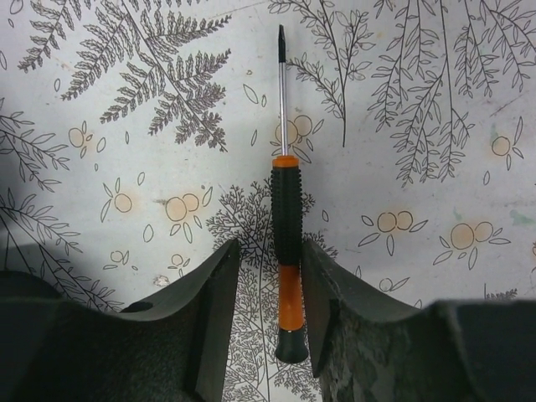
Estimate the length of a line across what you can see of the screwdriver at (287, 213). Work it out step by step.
Real span ≈ 14.6 cm
Endpoints: (281, 25), (292, 362)
Span in pixels = √((292 - 281)² + (362 - 25)²) = 337 px
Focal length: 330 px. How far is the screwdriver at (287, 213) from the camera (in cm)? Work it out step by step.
Depth = focal length · real span / span in pixels = 330 · 14.6 / 337 = 14.3 cm
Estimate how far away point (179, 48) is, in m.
0.132
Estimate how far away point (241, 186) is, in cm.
14.6
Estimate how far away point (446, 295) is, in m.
0.159
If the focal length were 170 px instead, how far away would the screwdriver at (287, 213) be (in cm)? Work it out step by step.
Depth = focal length · real span / span in pixels = 170 · 14.6 / 337 = 7.4 cm
